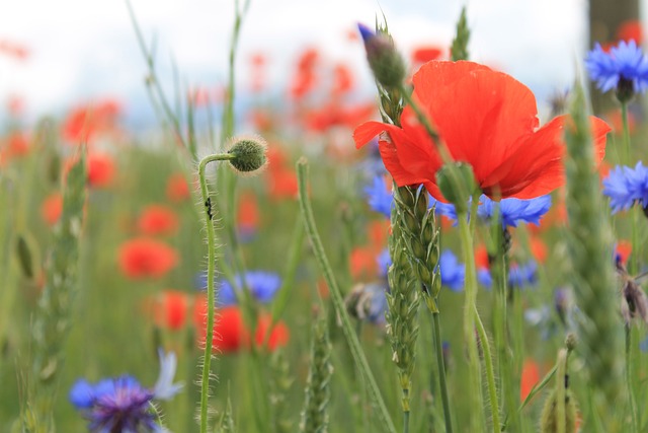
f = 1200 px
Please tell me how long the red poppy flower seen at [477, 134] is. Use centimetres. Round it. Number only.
8
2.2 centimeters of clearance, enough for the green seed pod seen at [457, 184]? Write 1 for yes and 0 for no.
1
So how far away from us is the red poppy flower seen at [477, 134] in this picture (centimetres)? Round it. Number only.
39
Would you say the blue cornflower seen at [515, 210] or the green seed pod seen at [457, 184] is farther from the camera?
blue cornflower
